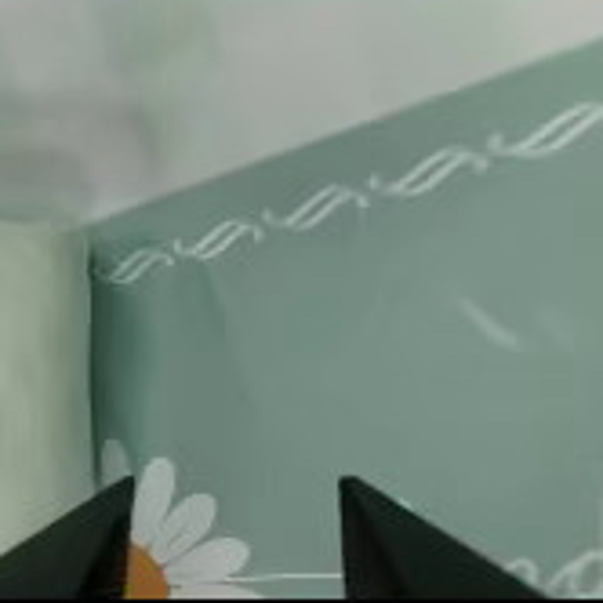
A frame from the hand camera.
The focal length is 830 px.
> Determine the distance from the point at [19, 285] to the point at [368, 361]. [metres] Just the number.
0.128
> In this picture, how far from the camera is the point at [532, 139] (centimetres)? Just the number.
23.5
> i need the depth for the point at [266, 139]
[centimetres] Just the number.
26.5
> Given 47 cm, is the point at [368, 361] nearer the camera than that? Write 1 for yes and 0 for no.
1
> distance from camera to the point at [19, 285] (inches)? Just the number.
11.5
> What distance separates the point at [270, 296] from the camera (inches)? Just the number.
10.7
